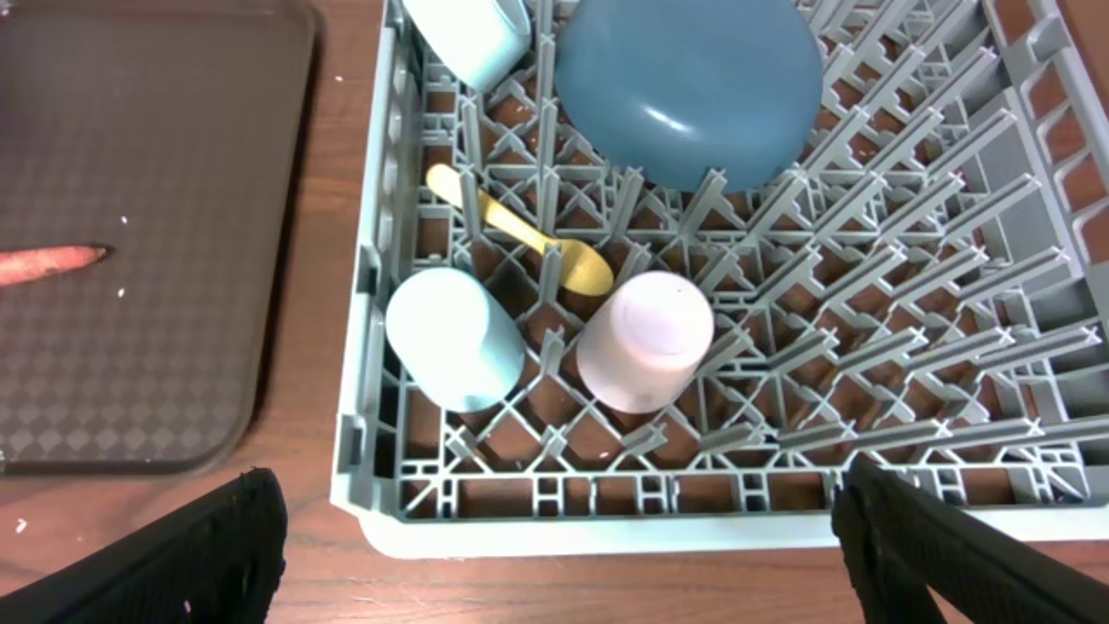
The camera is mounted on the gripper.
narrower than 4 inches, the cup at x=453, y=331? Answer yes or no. Yes.
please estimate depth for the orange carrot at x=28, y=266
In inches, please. 15.1 inches.
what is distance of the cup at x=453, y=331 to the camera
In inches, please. 11.6 inches.
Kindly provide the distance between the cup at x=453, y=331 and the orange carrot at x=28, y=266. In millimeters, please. 324 millimeters.
